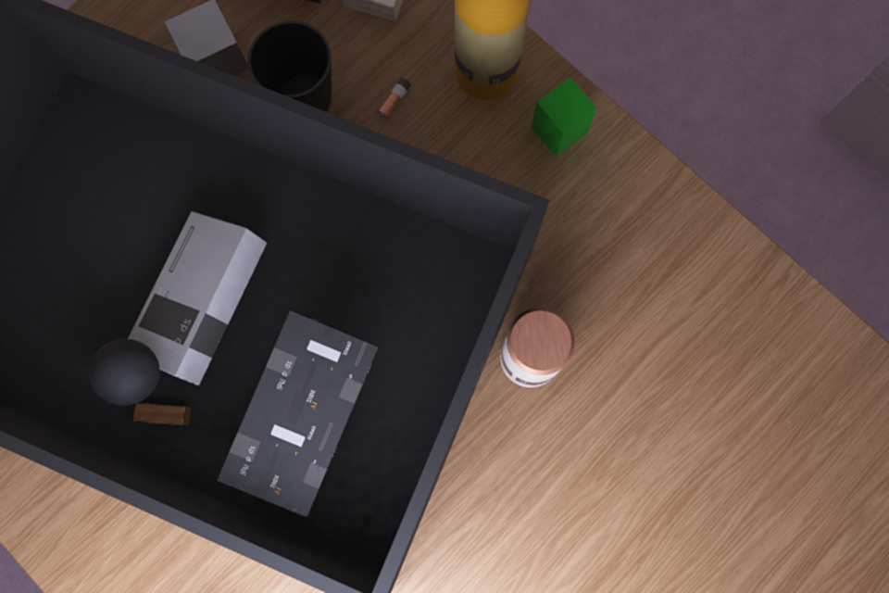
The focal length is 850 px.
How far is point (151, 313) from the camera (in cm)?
90.8
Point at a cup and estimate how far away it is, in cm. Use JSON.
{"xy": [293, 63], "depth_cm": 98.2}
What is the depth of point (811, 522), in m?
0.897
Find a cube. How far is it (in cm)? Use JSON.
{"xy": [206, 38], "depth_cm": 95.4}
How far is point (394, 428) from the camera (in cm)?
92.0
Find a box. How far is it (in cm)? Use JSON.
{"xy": [197, 295], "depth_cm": 89.1}
